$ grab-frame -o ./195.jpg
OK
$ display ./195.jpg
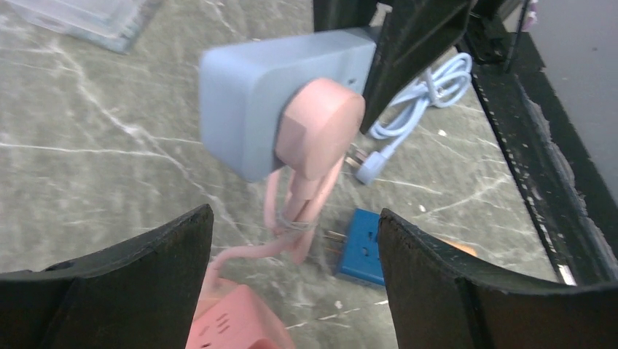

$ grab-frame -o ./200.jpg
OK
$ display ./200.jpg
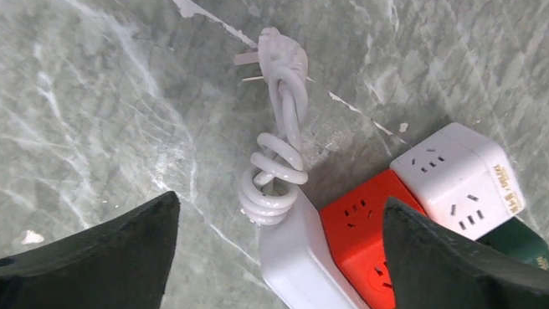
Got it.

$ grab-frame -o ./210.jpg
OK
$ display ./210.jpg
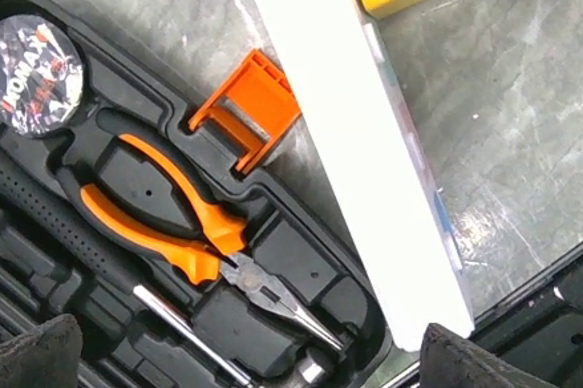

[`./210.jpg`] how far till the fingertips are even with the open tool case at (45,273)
Roughly 10.2 centimetres ahead of the tips.
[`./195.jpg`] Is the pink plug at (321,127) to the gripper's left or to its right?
I'd say right.
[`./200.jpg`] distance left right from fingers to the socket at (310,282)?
My estimate is 1.3 centimetres to the right.
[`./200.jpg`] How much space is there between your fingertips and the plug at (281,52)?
8.6 centimetres.
